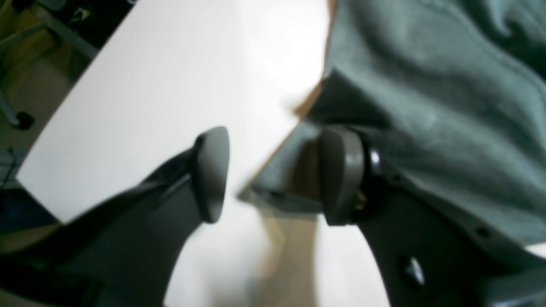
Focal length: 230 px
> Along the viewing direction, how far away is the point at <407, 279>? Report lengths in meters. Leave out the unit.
0.068
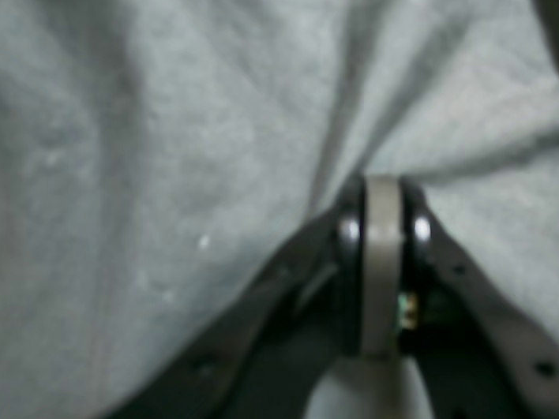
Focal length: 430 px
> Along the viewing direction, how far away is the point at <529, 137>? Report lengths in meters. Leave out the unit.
0.120
